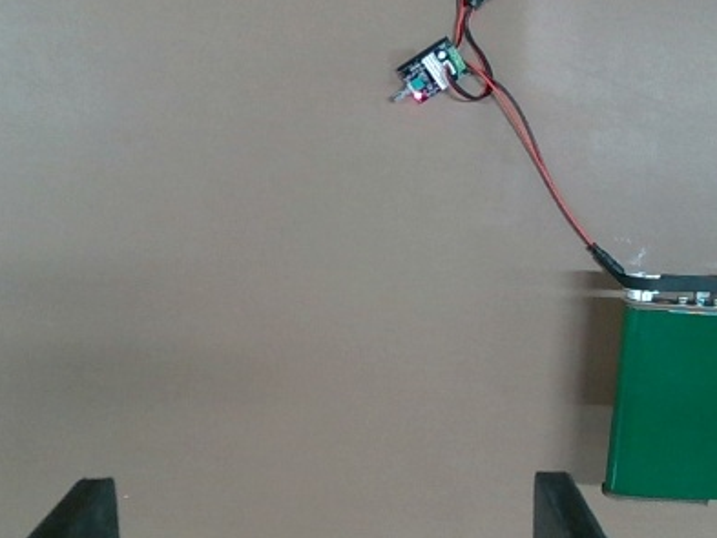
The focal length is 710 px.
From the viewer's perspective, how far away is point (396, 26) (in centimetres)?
57.3

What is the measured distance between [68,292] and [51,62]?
0.192 meters

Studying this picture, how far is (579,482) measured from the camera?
631mm

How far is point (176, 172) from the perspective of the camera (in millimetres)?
590

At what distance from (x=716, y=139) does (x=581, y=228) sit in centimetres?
13.9

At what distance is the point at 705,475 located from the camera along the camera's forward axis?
55.7 centimetres

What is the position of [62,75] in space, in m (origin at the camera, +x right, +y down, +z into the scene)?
(-0.244, -0.160, 0.577)

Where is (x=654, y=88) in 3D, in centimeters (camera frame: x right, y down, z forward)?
(25.0, -15.3, 58.3)

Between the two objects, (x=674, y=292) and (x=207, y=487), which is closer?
(x=674, y=292)

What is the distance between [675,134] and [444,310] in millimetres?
249

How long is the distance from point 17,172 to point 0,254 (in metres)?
0.071

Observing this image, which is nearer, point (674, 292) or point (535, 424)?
point (674, 292)

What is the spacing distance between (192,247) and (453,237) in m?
0.221

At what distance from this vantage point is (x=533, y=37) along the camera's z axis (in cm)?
57.6

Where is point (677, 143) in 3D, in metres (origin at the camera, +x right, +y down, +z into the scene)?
(0.272, -0.107, 0.589)

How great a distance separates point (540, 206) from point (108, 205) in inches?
14.34

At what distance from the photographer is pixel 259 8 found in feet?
1.872

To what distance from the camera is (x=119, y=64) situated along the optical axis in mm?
576

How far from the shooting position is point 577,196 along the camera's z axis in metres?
0.595

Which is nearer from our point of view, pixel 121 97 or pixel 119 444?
pixel 121 97

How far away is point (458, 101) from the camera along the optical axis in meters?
0.583
